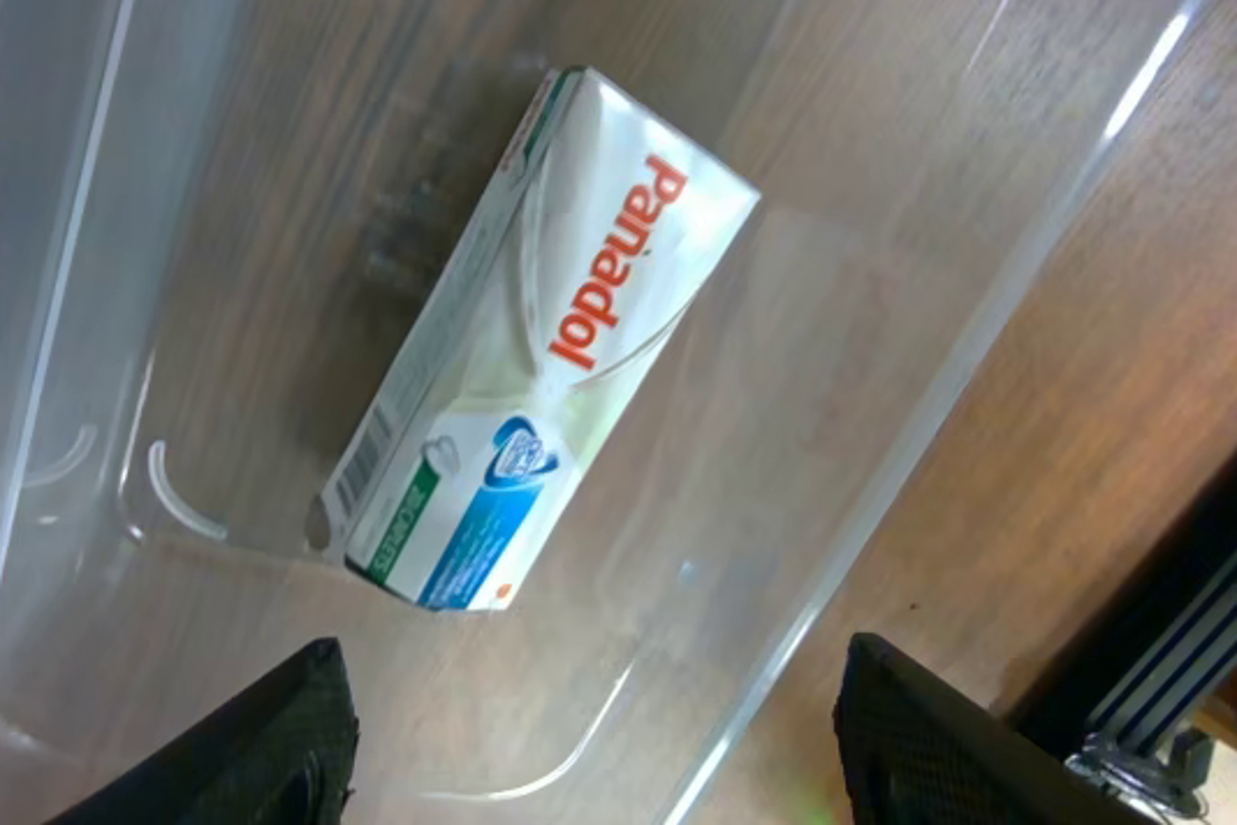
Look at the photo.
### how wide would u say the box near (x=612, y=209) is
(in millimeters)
52 mm

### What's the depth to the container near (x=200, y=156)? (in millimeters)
165 mm

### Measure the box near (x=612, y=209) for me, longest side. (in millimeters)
119 mm

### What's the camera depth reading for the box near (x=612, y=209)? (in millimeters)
157 mm

